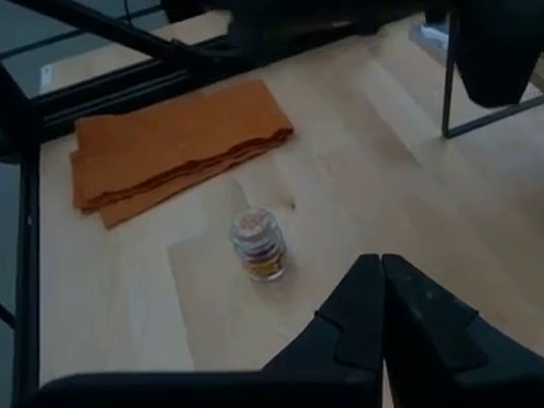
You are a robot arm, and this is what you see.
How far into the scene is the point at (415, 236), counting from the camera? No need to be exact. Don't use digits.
four hundred four millimetres
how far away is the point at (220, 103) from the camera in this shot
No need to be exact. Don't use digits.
five hundred sixty-seven millimetres
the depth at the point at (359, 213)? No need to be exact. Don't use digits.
four hundred thirty-five millimetres
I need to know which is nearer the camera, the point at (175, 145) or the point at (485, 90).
the point at (485, 90)
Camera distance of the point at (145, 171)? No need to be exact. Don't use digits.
five hundred fifteen millimetres
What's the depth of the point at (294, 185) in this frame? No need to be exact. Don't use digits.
four hundred seventy-four millimetres
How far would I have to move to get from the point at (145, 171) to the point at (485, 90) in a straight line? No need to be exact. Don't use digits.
three hundred eighty-two millimetres
